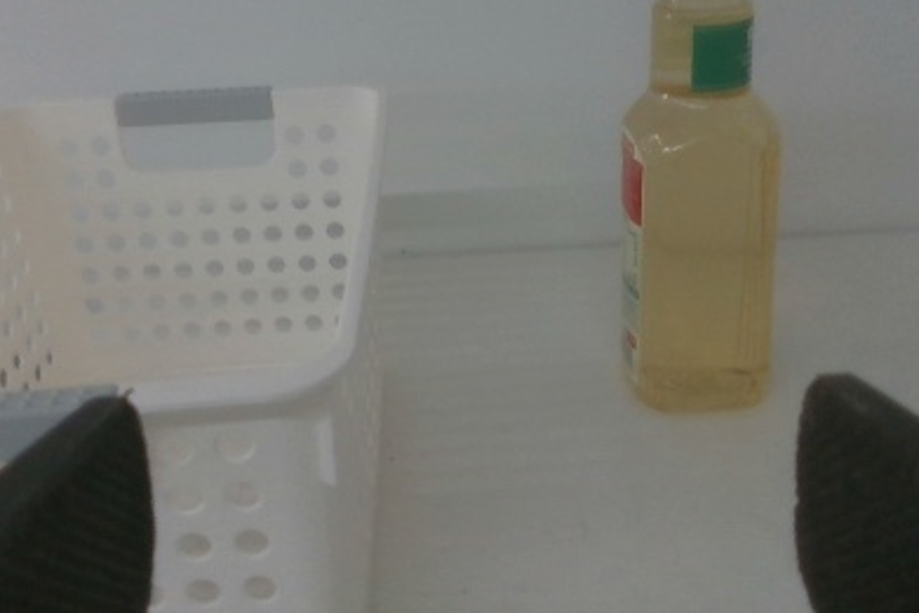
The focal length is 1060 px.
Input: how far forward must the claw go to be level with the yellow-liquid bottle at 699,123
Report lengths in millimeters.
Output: 303 millimeters
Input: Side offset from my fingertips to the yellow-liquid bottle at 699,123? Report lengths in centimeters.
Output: right by 10.0 centimeters
